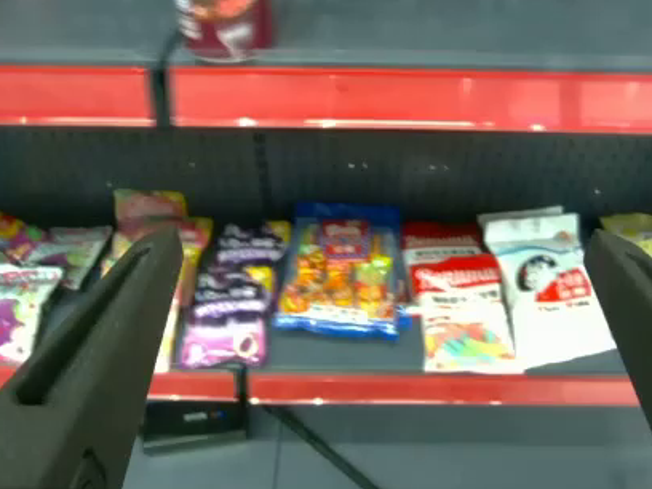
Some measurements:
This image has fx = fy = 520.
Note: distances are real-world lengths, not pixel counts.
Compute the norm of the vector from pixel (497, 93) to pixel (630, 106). The direct distance between pixel (497, 93) and pixel (630, 106) works out to 9.4 cm.
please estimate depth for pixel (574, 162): From the viewpoint of this photo, pixel (574, 162) is 76.2 cm away.
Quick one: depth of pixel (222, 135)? From where the picture was taken, pixel (222, 135) is about 76.4 cm away.
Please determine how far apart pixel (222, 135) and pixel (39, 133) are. The Euclidean distance from pixel (222, 135) to pixel (39, 133) measures 26.8 cm.
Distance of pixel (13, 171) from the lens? From the lens, pixel (13, 171) is about 82.7 cm away.
